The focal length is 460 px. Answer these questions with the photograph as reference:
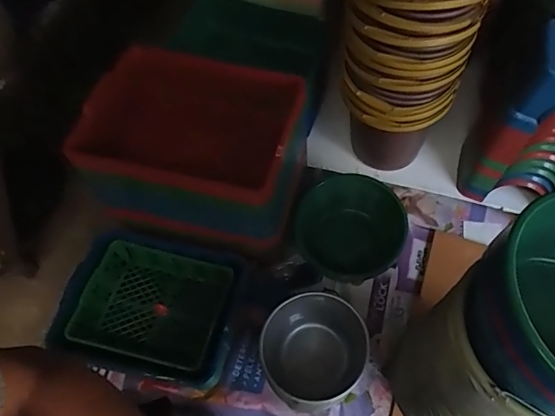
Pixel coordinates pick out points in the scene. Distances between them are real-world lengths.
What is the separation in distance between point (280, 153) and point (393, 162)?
44.1 centimetres

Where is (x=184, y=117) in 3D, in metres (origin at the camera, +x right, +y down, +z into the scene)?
(-0.175, -0.176, 0.941)

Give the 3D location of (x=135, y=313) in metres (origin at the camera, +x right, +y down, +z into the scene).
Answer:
(-0.293, 0.225, 1.024)

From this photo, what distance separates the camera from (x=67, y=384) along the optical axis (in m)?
0.401

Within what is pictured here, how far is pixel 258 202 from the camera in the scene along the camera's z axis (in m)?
0.839

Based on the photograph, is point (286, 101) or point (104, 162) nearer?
point (104, 162)

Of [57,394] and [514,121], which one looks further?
[514,121]

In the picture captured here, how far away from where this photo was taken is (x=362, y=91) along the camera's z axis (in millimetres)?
950

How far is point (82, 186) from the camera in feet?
4.845

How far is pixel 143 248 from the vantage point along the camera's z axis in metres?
1.031

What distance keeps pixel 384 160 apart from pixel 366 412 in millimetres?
606

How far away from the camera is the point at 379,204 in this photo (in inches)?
40.97

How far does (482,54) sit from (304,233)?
658mm

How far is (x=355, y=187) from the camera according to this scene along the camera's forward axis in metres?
1.057

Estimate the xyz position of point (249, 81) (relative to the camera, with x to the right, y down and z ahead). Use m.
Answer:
(-0.051, -0.260, 0.978)

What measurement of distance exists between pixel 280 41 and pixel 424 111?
41.2 centimetres

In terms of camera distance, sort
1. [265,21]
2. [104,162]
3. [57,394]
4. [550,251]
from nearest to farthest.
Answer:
[57,394] < [550,251] < [104,162] < [265,21]

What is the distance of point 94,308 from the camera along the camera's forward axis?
3.266 ft

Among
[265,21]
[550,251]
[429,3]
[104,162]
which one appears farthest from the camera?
[265,21]

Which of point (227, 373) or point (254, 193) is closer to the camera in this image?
point (254, 193)

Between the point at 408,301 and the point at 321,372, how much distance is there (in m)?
0.308

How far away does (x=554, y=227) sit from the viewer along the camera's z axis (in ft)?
1.708

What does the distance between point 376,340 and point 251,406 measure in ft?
1.018
